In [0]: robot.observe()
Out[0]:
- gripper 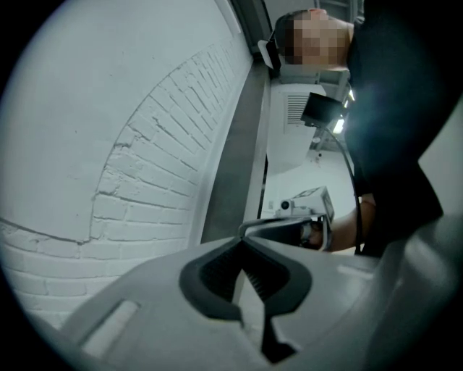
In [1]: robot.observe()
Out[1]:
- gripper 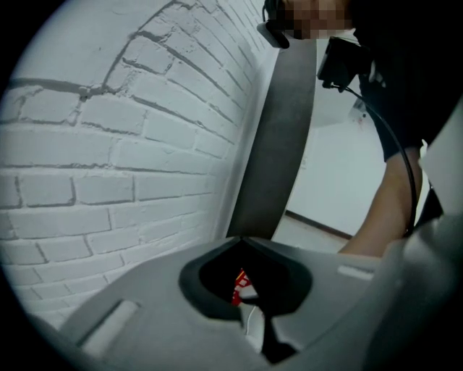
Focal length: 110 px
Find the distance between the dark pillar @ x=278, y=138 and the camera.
Approximately 38 cm.
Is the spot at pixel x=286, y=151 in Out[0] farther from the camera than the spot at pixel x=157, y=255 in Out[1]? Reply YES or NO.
YES.
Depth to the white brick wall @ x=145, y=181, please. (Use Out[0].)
Approximately 28 cm.
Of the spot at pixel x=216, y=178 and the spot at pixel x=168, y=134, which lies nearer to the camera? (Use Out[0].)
The spot at pixel x=168, y=134.
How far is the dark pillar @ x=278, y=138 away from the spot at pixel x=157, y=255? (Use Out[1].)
Approximately 56 cm.
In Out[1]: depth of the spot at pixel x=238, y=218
Approximately 47 cm.
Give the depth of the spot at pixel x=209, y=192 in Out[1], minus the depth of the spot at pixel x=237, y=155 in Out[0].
-22 cm.
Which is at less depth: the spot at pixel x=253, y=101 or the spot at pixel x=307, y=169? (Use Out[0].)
The spot at pixel x=253, y=101.
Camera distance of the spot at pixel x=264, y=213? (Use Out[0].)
Approximately 322 cm.
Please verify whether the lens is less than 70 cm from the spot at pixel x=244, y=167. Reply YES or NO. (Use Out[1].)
YES.
